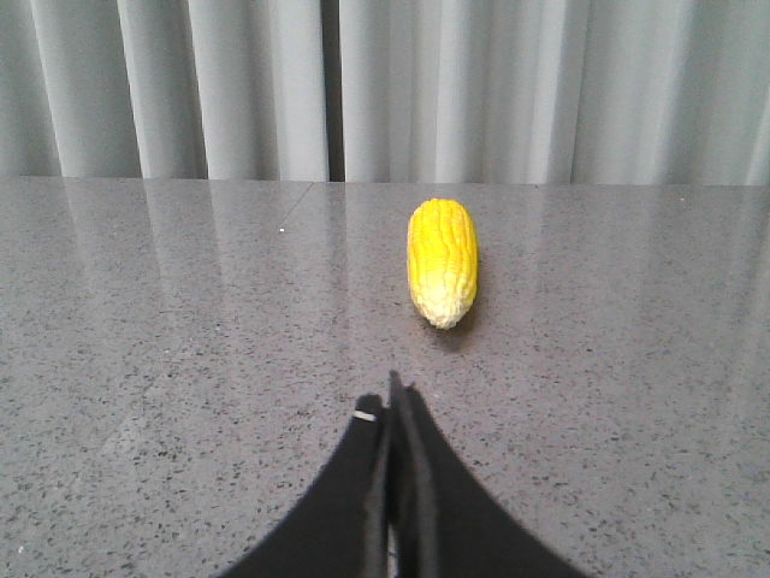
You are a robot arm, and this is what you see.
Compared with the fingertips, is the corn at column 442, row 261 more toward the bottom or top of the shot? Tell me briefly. The corn at column 442, row 261 is nearer the top of the shot than the fingertips.
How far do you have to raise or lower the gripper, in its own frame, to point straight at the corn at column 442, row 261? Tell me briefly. It's 5.0 centimetres down in the gripper's frame.
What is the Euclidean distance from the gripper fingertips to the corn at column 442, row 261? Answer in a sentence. Measured at the fingertips, my distance to the corn at column 442, row 261 is 25.6 centimetres.
